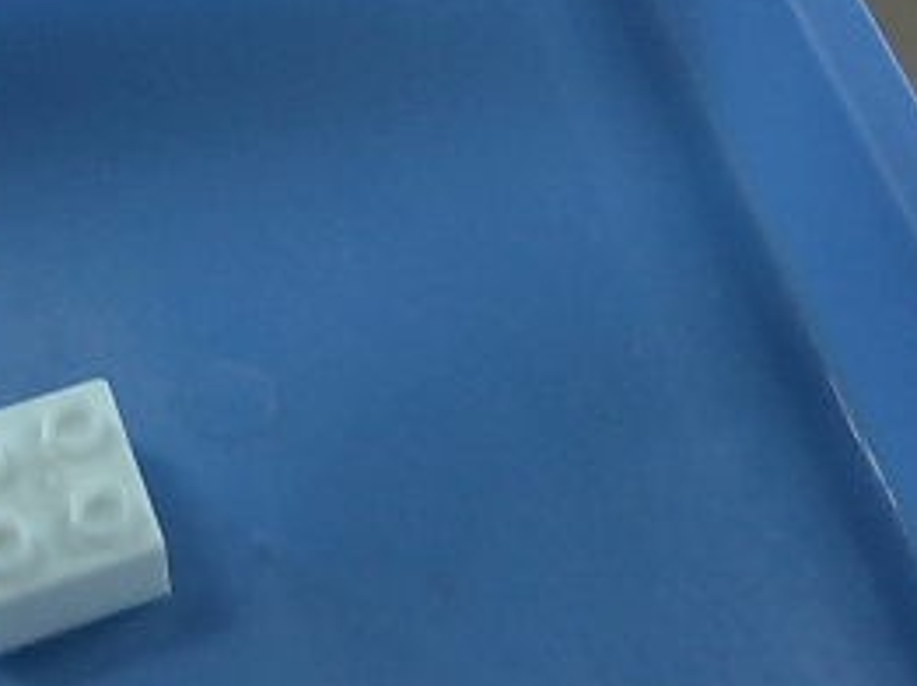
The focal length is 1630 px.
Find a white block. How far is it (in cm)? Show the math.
Pixel: (43, 505)
Endpoints: (11, 408), (78, 626)
Span in the image = √((78 − 11)² + (626 − 408)²) = 228 px
Real span ≈ 3.6 cm
Depth = focal length × real span ÷ span in the image = 1630 × 3.6 ÷ 228 = 25.7 cm
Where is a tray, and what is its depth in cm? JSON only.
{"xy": [418, 103], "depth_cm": 33.0}
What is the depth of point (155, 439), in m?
0.284
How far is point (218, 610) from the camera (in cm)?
26.5
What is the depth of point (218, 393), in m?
0.289
